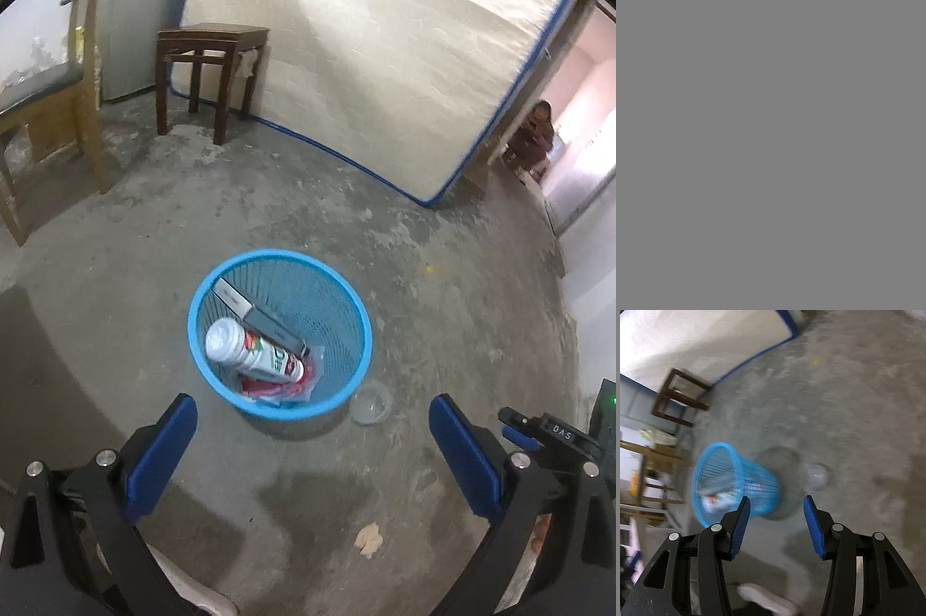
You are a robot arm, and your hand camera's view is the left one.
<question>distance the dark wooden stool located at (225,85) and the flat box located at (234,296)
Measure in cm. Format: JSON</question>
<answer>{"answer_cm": 77.4}</answer>
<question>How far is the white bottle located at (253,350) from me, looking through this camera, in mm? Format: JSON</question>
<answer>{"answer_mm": 382}</answer>
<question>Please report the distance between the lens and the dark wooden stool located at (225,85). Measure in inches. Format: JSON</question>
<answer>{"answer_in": 27.1}</answer>
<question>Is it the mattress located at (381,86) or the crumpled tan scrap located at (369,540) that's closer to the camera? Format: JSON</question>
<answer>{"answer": "crumpled tan scrap"}</answer>
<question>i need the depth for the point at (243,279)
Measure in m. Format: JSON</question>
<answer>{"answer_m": 0.433}</answer>
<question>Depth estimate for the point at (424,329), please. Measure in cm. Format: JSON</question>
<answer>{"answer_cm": 71.0}</answer>
